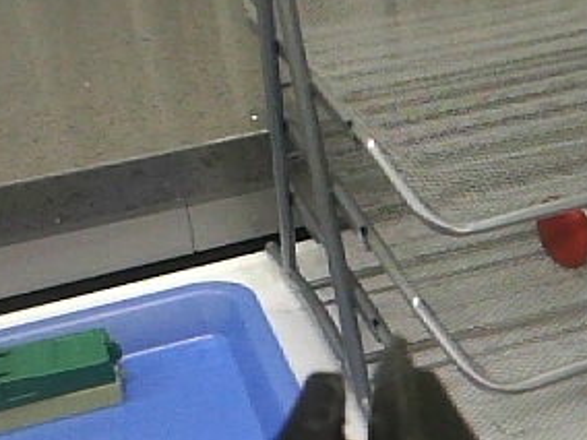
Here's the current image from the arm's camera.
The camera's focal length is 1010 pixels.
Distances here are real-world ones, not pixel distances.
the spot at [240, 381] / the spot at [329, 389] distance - 20.0 inches
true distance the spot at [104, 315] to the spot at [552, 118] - 12.1 inches
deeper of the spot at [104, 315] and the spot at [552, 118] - The spot at [104, 315]
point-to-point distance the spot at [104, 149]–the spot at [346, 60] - 7.6 inches
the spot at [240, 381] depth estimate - 24.2 inches
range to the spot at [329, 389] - 4.5 inches
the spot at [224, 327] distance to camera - 25.9 inches
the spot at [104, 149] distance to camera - 29.0 inches
